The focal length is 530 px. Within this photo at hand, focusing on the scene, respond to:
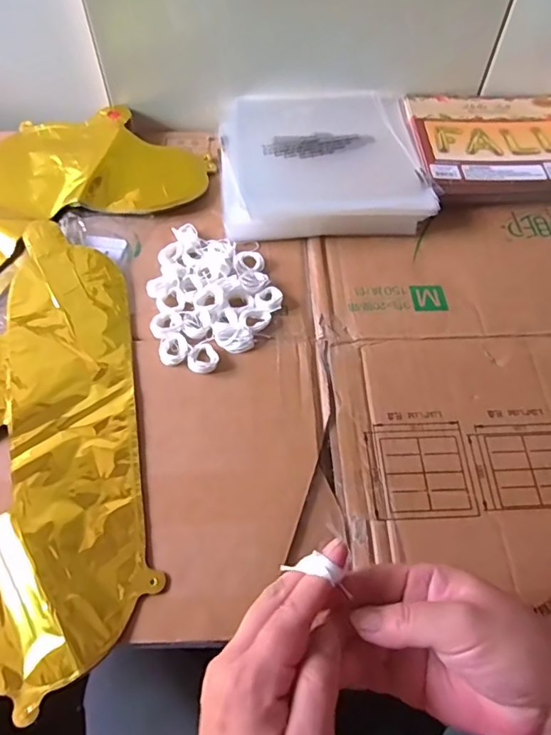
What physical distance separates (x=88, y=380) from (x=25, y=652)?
8.26 inches

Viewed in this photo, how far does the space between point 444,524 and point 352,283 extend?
246 millimetres

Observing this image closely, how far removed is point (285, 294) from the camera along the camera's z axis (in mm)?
526

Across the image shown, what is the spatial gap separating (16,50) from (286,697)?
2.546 feet

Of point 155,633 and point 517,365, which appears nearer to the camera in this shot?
point 155,633

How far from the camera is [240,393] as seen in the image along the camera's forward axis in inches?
18.26

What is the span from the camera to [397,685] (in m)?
0.291

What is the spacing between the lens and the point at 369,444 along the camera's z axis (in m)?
0.442

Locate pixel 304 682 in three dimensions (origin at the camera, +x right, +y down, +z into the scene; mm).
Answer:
(14, 148, 247)

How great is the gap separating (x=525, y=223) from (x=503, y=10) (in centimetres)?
24.8

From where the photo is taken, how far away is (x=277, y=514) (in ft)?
1.334

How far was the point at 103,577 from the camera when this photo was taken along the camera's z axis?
0.376 metres

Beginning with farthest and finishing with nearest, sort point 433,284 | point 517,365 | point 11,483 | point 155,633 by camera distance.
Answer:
point 433,284 → point 517,365 → point 11,483 → point 155,633

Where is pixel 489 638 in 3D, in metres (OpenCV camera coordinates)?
(0.103, 0.131, 0.254)

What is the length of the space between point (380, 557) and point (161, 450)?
0.192 m

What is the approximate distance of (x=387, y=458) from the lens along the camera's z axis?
1.430 ft

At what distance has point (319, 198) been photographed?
0.577 m

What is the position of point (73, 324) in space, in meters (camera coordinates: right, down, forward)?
(-0.187, -0.040, 0.487)

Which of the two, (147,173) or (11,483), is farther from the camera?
(147,173)

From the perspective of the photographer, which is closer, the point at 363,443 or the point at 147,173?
the point at 363,443

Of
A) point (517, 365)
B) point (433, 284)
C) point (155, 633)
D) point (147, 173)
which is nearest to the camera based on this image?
point (155, 633)

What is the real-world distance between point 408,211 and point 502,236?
0.113 metres

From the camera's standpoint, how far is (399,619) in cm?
26.9
